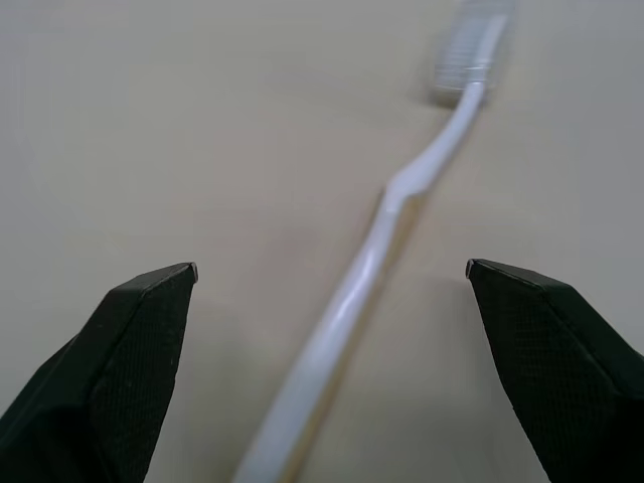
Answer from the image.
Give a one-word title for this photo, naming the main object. Toothbrush
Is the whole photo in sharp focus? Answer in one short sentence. No, the photo looks soft and blurry, especially toward the top.
How far does the toothbrush seen at x=372, y=263 lie from the point of view of this shot? Looks like 10.5 centimetres.
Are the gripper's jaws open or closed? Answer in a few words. Open, with a wide gap
Say the depth of the spot at pixel x=134, y=419. Somewhere near 6.7 centimetres.
